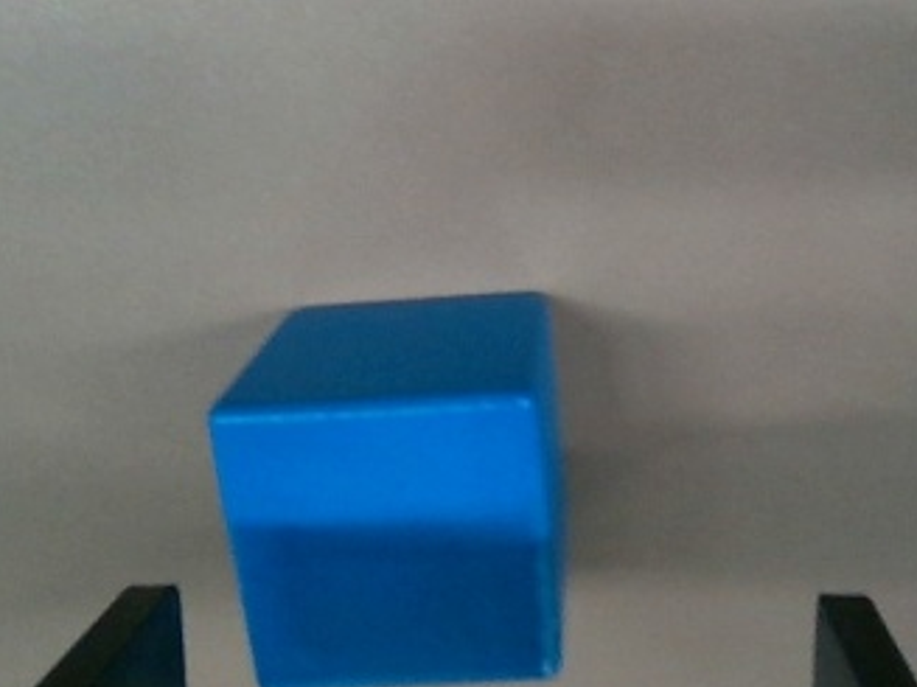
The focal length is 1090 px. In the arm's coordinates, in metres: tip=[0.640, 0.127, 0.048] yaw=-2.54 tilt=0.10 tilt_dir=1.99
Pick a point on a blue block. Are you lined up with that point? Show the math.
Blue block: at (399, 489)
Where the gripper would land: (512, 608)
Gap right in the image ≈ -0.017 m
Gap up in the image ≈ 0.020 m
Image right, in the arm's axes = (cos(yaw), sin(yaw)) = (cos(-2.54), sin(-2.54)) = (-0.824, -0.566)
Image up, in the arm's axes = (-sin(yaw), cos(yaw)) = (0.566, -0.824)
Move = gap right × image right + gap up × image up = -0.017 × (-0.824, -0.566) + 0.020 × (0.566, -0.824) = (0.025, -0.007) m
Goal = tip + move = (0.640, 0.127) + (0.025, -0.007) = (0.665, 0.120) m
Length of the move = √(0.025² + (-0.007)²) = 0.026 m
Lined up (within 0.02 m)? 0.026 ≥ 0.02, so no
